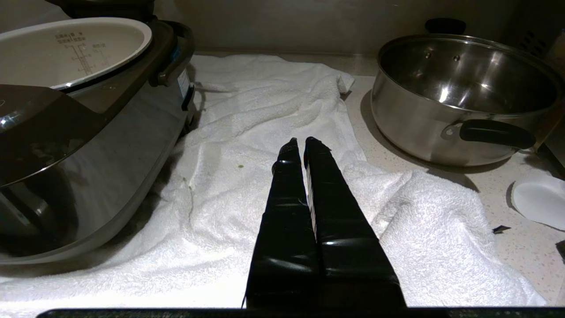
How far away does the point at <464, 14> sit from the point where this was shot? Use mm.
545
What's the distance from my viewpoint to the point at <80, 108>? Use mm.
225
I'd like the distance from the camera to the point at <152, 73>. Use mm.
309
